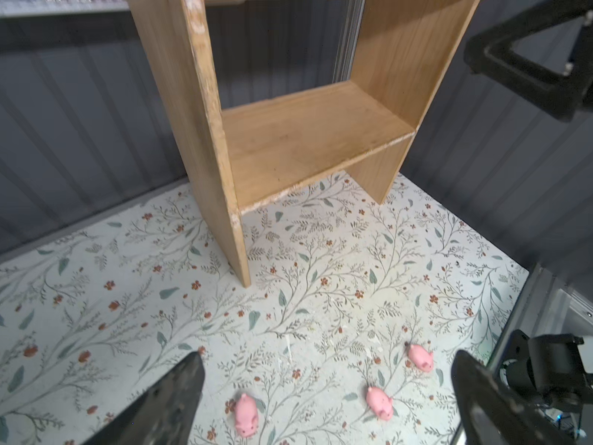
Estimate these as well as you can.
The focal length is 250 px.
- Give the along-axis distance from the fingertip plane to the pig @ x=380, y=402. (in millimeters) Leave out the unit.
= 167
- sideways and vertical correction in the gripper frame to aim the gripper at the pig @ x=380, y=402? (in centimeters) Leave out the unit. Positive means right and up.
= [+8.5, -31.9]
